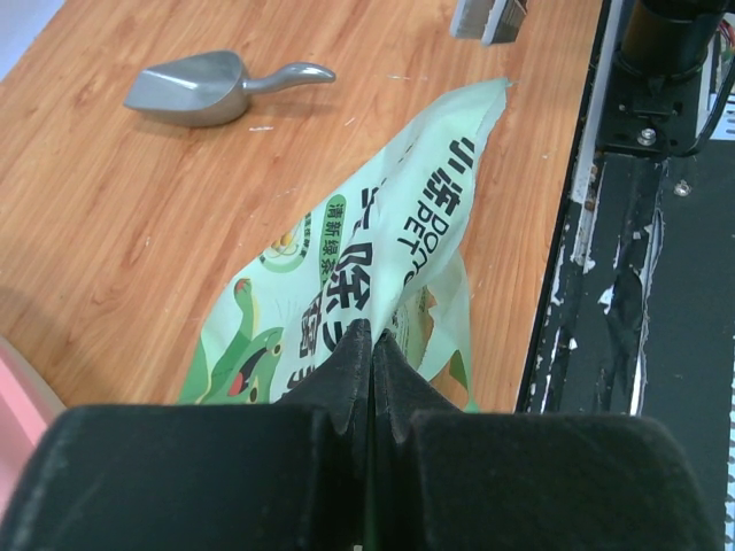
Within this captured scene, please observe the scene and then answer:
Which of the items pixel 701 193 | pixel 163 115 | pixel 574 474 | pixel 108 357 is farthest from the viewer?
pixel 163 115

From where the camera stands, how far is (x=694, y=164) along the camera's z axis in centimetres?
34.1

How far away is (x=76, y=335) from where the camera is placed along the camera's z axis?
395 mm

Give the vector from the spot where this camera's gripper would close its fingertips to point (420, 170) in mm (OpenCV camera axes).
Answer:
(17, -56, 5)

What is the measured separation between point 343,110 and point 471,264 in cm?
20.9

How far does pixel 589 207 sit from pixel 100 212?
1.501 feet

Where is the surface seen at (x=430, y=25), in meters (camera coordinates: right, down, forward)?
(0.058, -0.266, 0.467)

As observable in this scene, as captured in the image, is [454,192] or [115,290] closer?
[454,192]

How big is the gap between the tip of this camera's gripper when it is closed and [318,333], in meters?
0.022

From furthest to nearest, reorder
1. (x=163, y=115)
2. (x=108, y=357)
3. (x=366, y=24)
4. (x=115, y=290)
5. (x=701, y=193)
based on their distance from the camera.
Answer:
(x=366, y=24)
(x=163, y=115)
(x=115, y=290)
(x=108, y=357)
(x=701, y=193)

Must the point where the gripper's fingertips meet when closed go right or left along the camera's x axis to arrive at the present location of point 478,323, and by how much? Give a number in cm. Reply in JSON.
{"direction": "right", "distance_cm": 7.7}

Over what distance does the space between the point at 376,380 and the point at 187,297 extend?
13.10 inches

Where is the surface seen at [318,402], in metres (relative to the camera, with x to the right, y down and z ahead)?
(-0.010, 0.023, 0.083)

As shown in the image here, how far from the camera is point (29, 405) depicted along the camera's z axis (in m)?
0.279

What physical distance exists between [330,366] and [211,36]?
56.2cm

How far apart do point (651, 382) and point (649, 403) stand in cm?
1.4

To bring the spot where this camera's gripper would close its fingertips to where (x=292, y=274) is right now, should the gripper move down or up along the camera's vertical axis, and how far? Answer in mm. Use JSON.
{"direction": "up", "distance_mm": 21}

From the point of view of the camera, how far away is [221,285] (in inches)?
15.18

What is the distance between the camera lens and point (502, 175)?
376 millimetres

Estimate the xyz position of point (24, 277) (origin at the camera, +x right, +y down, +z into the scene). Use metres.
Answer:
(-0.343, -0.002, 0.435)

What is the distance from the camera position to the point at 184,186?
44.2 centimetres

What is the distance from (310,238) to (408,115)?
0.244 m

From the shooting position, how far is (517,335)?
320 millimetres

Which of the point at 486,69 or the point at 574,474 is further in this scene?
the point at 486,69

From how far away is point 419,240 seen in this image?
0.148 m

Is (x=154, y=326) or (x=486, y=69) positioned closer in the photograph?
(x=154, y=326)

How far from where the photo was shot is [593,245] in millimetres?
337
